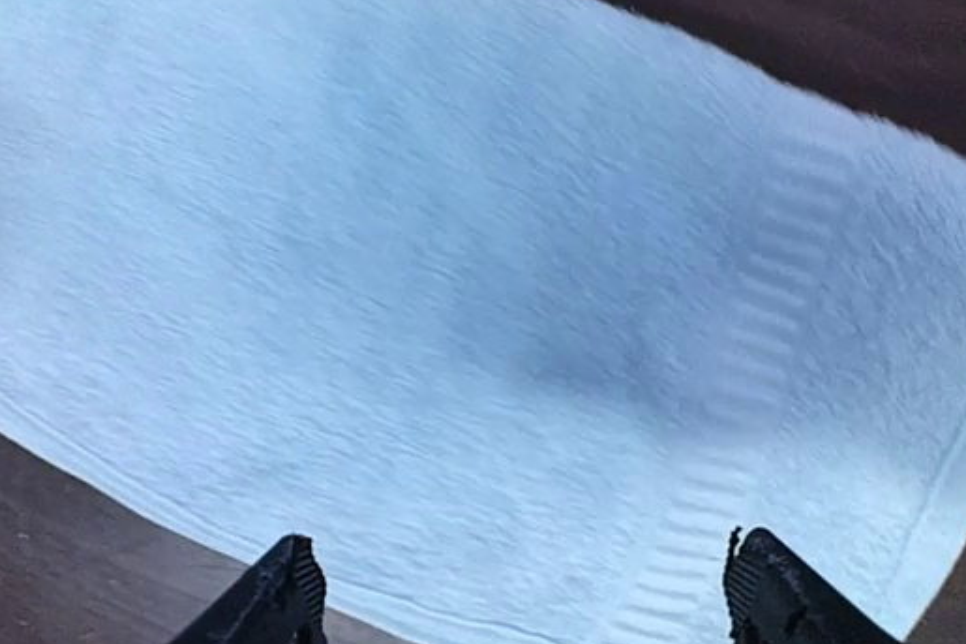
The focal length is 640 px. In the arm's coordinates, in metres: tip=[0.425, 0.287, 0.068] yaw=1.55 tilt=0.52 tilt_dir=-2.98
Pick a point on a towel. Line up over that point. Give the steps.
Towel: at (458, 276)
Going straight down, the gripper lands at: (548, 482)
Error right in the picture ≈ -0.021 m
Error up in the picture ≈ 0.051 m
Picture right, in the arm's axes = (cos(yaw), sin(yaw)) = (cos(1.55), sin(1.55)) = (0.021, 1.000)
Picture up, in the arm's axes = (-sin(yaw), cos(yaw)) = (-1.000, 0.021)
Move = error right · picture right + error up · picture up = -0.021 · (0.021, 1.000) + 0.051 · (-1.000, 0.021) = (-0.051, -0.020) m
Target = tip + move = (0.425, 0.287) + (-0.051, -0.020) = (0.374, 0.267) m
Distance to move = √((-0.051)² + (-0.020)²) = 0.055 m
Lined up before the move (within 0.02 m)? 0.055 ≥ 0.02, so no
